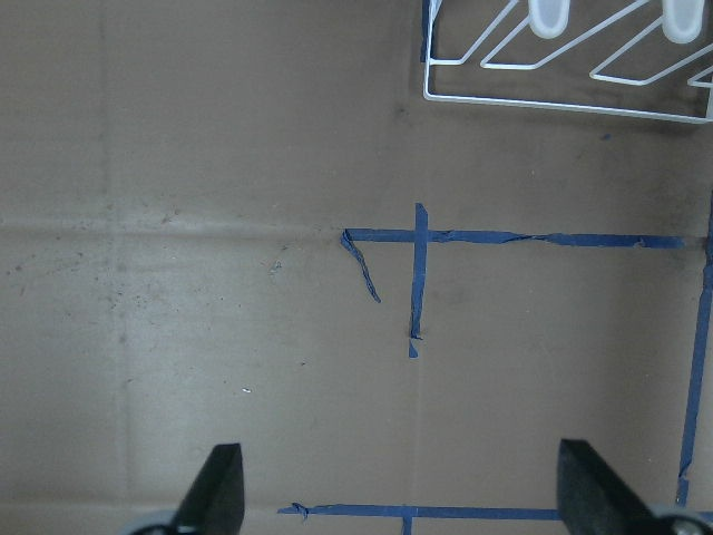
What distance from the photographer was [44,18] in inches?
15.75

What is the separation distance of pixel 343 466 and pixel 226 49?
356mm

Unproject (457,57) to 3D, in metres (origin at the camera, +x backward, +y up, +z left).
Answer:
(-0.404, 0.164, -0.077)

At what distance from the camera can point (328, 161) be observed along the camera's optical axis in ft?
1.359

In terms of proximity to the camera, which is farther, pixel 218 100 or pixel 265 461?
pixel 265 461

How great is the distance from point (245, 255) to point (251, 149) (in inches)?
3.35

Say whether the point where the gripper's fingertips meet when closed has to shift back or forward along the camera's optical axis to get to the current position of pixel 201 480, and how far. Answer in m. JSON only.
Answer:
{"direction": "back", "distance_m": 0.037}

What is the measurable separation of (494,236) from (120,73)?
32.3 centimetres

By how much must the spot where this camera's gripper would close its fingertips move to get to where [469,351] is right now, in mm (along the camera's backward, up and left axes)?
(-274, -13, -81)

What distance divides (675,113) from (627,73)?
50 mm

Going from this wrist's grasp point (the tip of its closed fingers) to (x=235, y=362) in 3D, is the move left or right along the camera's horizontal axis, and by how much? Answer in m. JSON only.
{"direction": "left", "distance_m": 0.115}

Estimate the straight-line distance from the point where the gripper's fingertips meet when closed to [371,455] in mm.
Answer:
304

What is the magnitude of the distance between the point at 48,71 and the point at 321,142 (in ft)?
0.725

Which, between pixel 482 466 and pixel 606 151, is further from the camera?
pixel 482 466

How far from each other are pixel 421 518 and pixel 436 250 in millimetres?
236

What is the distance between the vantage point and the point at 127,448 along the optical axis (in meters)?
0.445

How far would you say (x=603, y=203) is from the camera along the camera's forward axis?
41.9 centimetres

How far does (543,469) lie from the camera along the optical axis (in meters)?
0.448

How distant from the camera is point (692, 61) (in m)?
0.403

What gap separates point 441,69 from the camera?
15.95 inches

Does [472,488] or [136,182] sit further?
[472,488]

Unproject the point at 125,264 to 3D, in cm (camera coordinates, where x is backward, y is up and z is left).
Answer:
(-42.5, 0.2, 19.1)

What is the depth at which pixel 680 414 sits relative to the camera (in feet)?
1.448

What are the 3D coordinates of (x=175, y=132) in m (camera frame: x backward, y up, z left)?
(-0.411, 0.108, 0.146)

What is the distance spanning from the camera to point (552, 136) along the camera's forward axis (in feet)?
1.351
